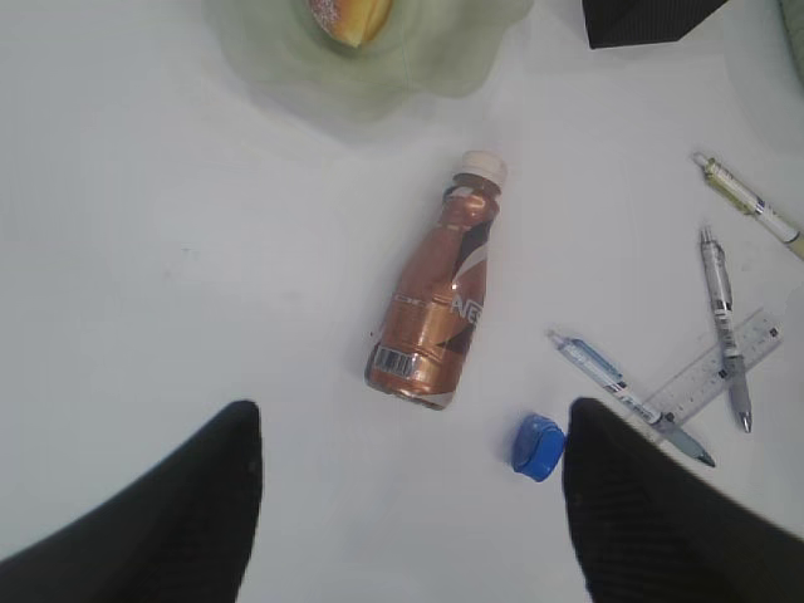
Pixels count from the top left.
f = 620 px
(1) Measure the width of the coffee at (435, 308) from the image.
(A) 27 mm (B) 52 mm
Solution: (B) 52 mm
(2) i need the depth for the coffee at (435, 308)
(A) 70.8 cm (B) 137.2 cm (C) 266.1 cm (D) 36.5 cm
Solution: (D) 36.5 cm
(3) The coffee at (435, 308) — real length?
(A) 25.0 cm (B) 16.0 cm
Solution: (B) 16.0 cm
